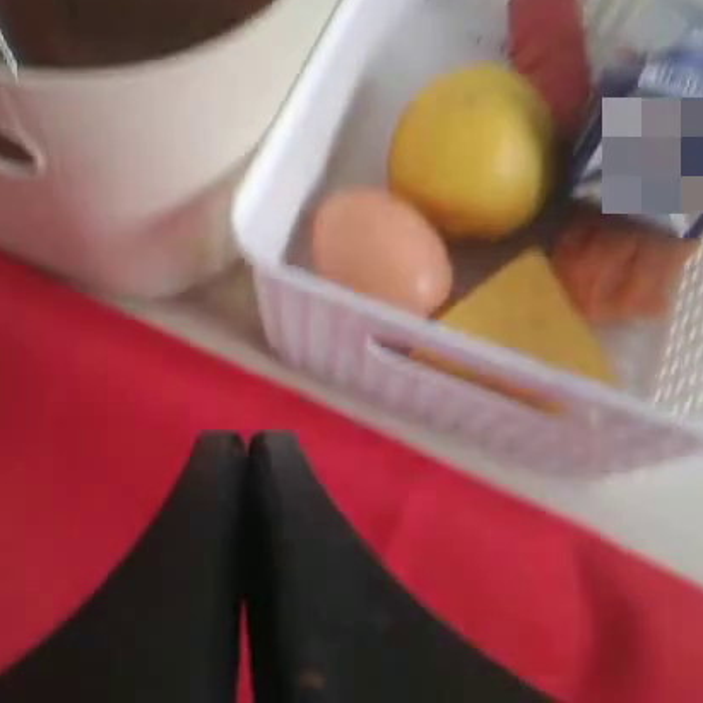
Q1. distance from camera to the white basket seen at (421,11)?
a: 127 mm
b: 216 mm
c: 367 mm
A1. c: 367 mm

Q2. How wide does the lemon measure?
a: 51 mm
b: 30 mm
A2. a: 51 mm

Q3. Determine the distance from the white basket seen at (421,11) to the lemon seen at (471,156).
a: 56 mm
b: 12 mm
c: 122 mm
d: 26 mm
A3. c: 122 mm

Q4. depth from camera for the lemon
a: 139 mm
b: 271 mm
A4. b: 271 mm

